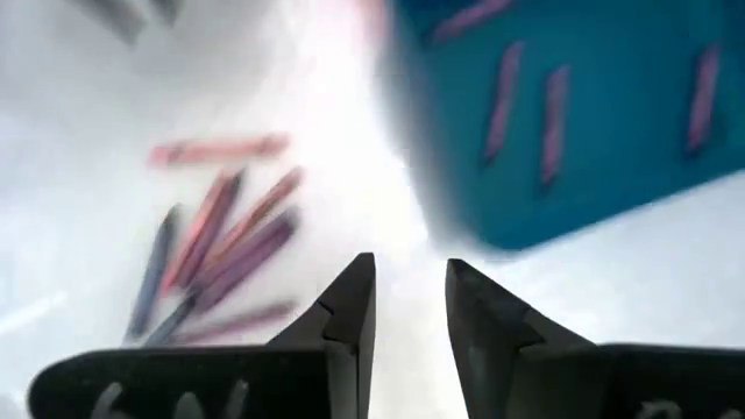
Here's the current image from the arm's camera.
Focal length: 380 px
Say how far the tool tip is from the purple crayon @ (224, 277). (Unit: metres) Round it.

That's about 0.21m.

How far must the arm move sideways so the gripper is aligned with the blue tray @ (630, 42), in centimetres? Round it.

Roughly 18cm to the right for the blue tray @ (630, 42).

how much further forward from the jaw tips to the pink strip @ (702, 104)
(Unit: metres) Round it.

0.20m along the approach axis.

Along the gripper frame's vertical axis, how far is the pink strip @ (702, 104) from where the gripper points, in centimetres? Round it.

In the gripper frame, the vertical correction needed to align with the pink strip @ (702, 104) is 3cm up.

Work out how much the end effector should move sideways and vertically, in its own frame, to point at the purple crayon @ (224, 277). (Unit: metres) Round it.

The sideways and vertical offset from the gripper's axis to the purple crayon @ (224, 277) is 0.12m to the left and 0.09m down.

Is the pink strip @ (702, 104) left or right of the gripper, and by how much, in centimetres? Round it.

Should be 23cm to the right.

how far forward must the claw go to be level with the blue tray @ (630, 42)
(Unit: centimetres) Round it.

About 21cm, forward only.

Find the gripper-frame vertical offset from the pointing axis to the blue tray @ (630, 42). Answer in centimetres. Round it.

In the gripper's own frame, the vertical correction needed to align with the blue tray @ (630, 42) is 8cm up.

